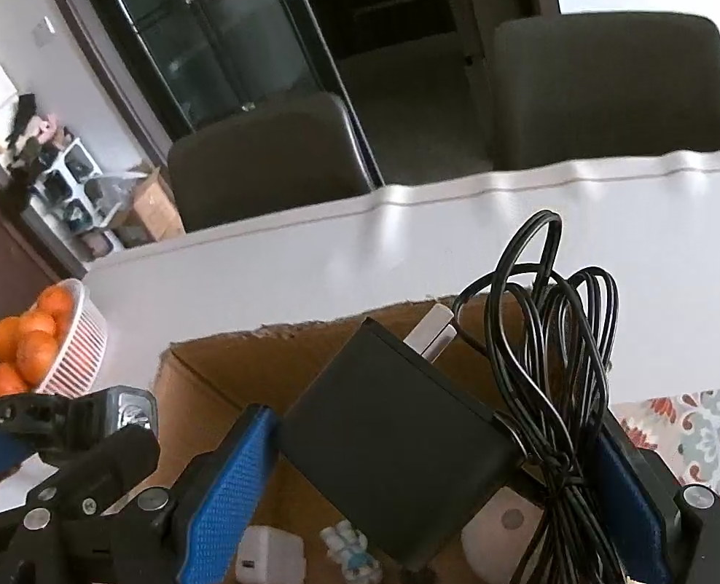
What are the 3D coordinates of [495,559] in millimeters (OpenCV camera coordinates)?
(70, 149, 209)

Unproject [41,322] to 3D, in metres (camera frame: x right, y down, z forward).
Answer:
(-0.441, 0.042, 0.504)

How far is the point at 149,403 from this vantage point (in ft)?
0.486

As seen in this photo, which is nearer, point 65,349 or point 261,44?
point 65,349

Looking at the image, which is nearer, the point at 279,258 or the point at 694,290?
the point at 694,290

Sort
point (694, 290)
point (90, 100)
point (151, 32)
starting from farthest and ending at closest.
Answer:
point (90, 100)
point (151, 32)
point (694, 290)

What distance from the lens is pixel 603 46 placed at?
19.34 inches

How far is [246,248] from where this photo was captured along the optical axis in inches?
23.14

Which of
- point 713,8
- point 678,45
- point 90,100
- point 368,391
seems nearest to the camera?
point 368,391

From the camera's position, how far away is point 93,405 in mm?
134

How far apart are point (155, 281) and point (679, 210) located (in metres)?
0.686

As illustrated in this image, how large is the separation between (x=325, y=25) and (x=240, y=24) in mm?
1870

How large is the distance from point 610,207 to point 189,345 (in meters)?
0.394

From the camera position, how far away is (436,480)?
0.091 meters

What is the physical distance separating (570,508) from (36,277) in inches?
91.08

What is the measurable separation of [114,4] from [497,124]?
149.2cm

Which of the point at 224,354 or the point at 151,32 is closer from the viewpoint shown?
the point at 224,354

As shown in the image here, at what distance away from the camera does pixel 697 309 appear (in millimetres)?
288

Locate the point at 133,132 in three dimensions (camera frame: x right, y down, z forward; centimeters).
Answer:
(-92.1, -62.1, 155.2)

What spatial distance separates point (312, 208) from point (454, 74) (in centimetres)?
211.8

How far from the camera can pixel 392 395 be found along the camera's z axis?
10.1cm

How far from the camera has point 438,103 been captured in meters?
2.104

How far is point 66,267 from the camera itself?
1790 millimetres
